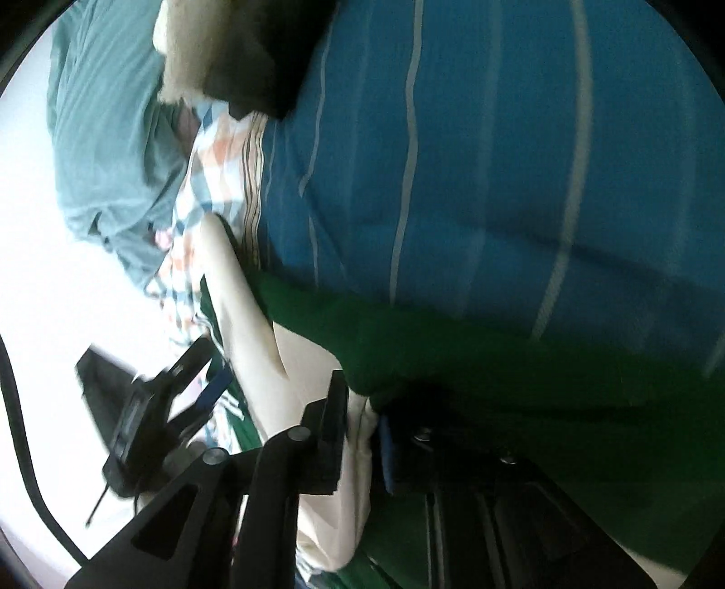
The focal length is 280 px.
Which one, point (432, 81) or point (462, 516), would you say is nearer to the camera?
point (462, 516)

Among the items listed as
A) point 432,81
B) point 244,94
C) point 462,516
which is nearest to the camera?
point 462,516

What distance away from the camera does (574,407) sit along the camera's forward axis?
0.212 ft

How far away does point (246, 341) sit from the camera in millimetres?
165

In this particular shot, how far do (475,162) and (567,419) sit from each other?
3.49 inches

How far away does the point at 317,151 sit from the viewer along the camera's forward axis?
0.129 meters

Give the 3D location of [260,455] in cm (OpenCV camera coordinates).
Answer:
(-2.8, 4.1, 6.7)

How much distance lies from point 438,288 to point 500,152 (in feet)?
0.175

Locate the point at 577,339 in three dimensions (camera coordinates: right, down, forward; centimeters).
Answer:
(6.6, 1.0, 6.5)

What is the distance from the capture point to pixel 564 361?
6.7cm

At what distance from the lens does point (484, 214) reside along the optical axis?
80mm

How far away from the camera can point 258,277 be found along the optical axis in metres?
0.177

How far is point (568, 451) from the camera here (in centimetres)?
6.4

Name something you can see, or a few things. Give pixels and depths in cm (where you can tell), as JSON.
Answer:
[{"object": "white wall", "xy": [41, 290]}, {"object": "blue cover", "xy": [476, 159], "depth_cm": 7.5}]

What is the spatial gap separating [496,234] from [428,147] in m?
0.040

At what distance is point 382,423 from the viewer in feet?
0.301

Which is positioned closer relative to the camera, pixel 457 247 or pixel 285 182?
pixel 457 247
